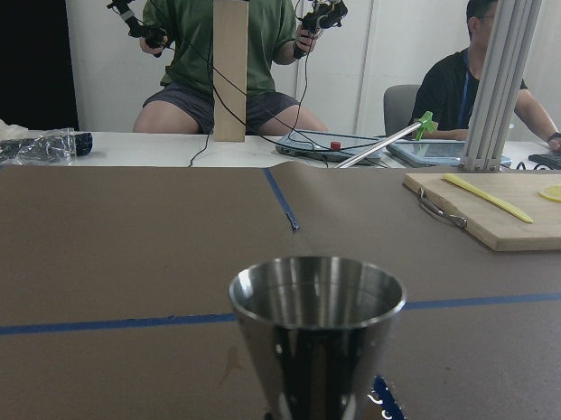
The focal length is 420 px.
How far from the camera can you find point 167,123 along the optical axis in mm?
1387

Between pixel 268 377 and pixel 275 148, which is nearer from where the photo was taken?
pixel 268 377

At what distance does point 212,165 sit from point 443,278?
0.736 metres

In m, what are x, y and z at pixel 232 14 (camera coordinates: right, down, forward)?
(-0.132, -0.539, 1.162)

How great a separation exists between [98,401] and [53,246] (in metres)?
0.220

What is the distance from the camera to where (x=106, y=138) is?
1216 mm

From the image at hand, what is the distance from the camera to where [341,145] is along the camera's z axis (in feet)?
3.885

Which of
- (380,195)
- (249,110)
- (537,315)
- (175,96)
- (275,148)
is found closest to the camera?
(537,315)

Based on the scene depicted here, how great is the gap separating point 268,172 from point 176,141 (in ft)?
2.135

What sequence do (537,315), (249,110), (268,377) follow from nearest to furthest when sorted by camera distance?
(268,377), (537,315), (249,110)

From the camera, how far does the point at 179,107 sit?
1.451 meters

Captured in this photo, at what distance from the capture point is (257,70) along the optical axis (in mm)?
1612

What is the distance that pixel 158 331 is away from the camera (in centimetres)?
31.1

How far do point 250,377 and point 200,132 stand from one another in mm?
1323

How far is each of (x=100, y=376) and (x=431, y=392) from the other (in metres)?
0.213

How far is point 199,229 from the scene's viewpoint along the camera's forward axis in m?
0.471

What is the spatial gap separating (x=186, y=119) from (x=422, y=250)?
45.33 inches

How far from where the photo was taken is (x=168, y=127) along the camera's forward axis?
1.384 meters

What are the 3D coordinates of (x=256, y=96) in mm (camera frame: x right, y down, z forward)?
(-92, -432, 1596)

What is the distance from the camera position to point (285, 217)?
51.9 centimetres

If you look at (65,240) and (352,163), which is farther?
(352,163)

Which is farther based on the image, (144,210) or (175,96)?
(175,96)

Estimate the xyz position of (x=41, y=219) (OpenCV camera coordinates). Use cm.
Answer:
(-26.9, 1.0, 47.2)
